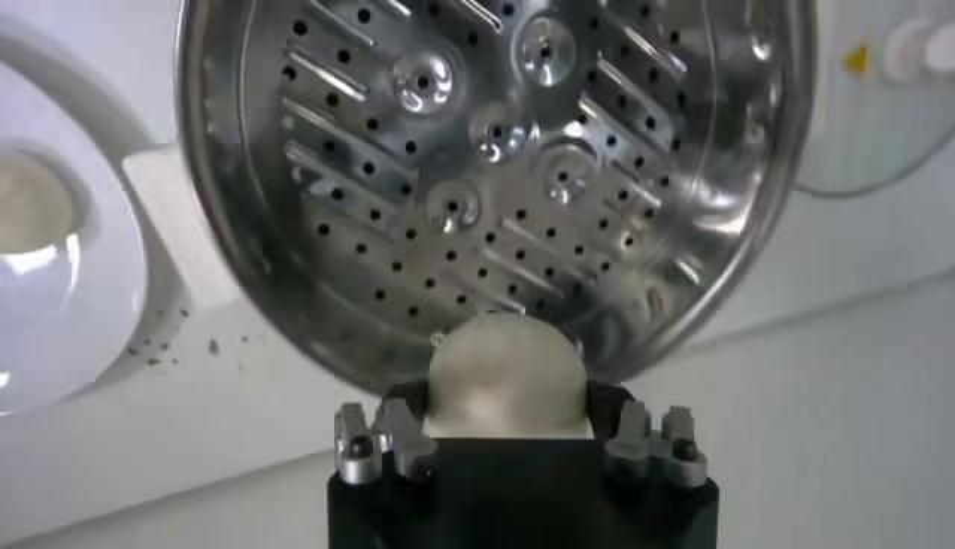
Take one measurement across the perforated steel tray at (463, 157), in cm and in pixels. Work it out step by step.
Actual size ≈ 29.0 cm
Edge pixels: (199, 195), (785, 195)
Apparent size = 785 − 199 = 586 px
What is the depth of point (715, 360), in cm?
55.5
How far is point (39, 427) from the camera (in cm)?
46.1
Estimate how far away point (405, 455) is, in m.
0.146
